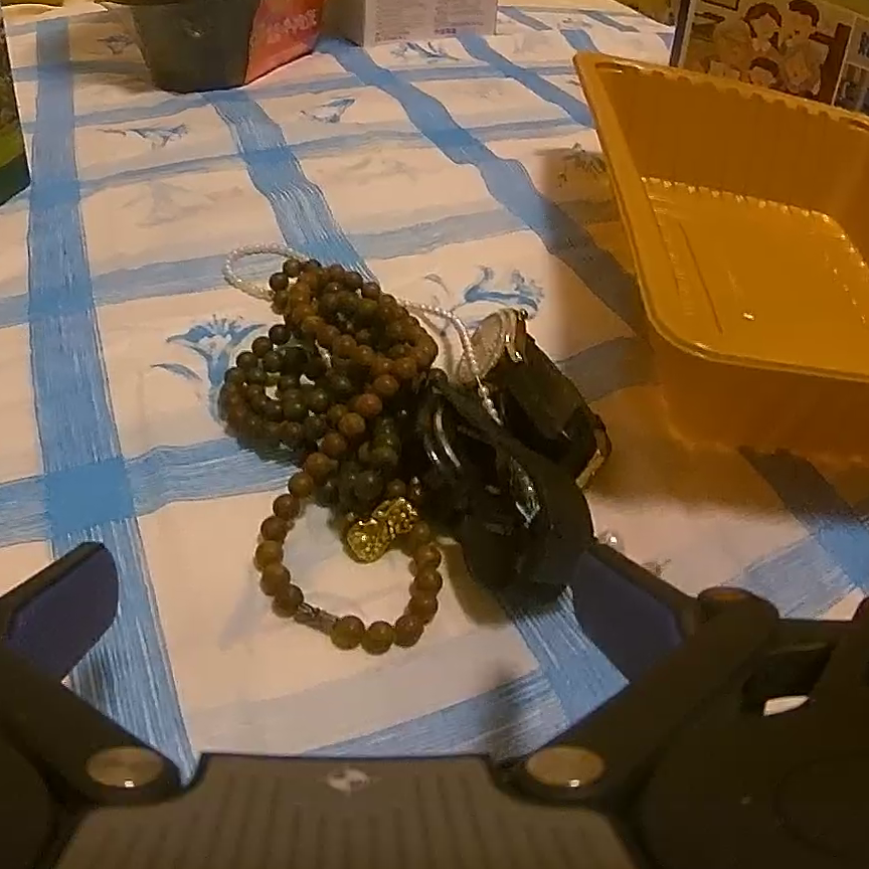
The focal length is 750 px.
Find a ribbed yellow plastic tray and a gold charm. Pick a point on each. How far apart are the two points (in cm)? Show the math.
Ribbed yellow plastic tray: at (816, 283), depth ≈ 32.9 cm
Gold charm: at (391, 519), depth ≈ 20.8 cm
Difference across the image ≈ 24.5 cm
Depth difference = 32.9 - 20.8 = 12.1 cm
Distance = √(difference across the image² + depth difference²) = √(24.5² + 12.1²) = 27.3 cm
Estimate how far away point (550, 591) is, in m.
0.20
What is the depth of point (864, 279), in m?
0.34
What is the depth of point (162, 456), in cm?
23.7
